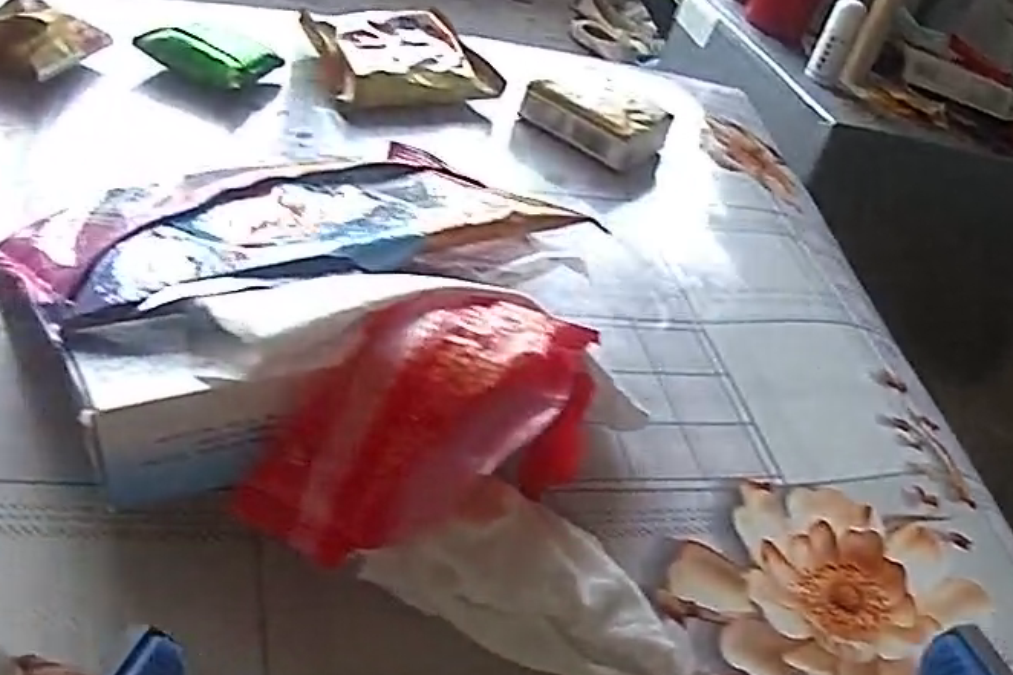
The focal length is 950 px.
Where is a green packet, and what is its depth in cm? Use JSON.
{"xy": [221, 58], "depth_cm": 46.4}
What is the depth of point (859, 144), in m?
0.951
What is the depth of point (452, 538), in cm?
25.4
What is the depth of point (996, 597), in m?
0.347
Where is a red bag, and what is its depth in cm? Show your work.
Position in the image: (450, 389)
Endpoints: (252, 475), (586, 356)
Size in pixels = √((586 − 252)² + (475 − 356)²) = 355 px
Actual size ≈ 9.9 cm
Distance from the camera = focal length × actual size ÷ size in pixels = 950 × 9.9 ÷ 355 = 26.5 cm
